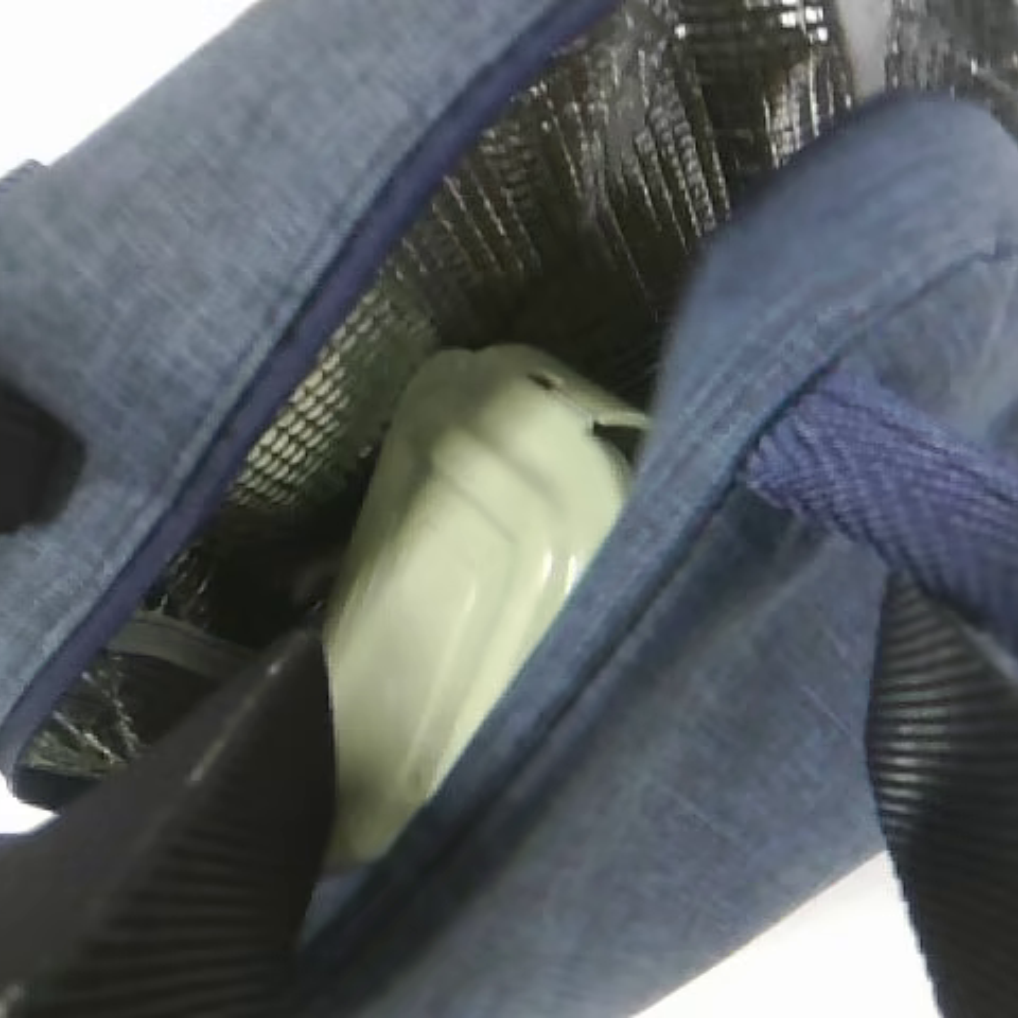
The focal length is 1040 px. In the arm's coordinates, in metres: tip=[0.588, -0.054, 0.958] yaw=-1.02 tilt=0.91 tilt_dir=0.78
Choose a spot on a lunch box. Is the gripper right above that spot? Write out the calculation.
Lunch box: pixel (476, 575)
Going straight down, the gripper lands at: (605, 688)
Offset right in the image ≈ -0.039 m
Offset up in the image ≈ 0.037 m
Image right, in the arm's axes = (cos(yaw), sin(yaw)) = (cos(-1.02), sin(-1.02)) = (0.523, -0.852)
Image up, in the arm's axes = (-sin(yaw), cos(yaw)) = (0.852, 0.523)
Move = offset right × image right + offset up × image up = -0.039 × (0.523, -0.852) + 0.037 × (0.852, 0.523) = (0.011, 0.053) m
Target = tip + move = (0.588, -0.054) + (0.011, 0.053) = (0.599, -0.001) m
Distance to move = √(0.011² + 0.053²) = 0.054 m
Lined up (within 0.02 m)? 0.054 ≥ 0.02, so no
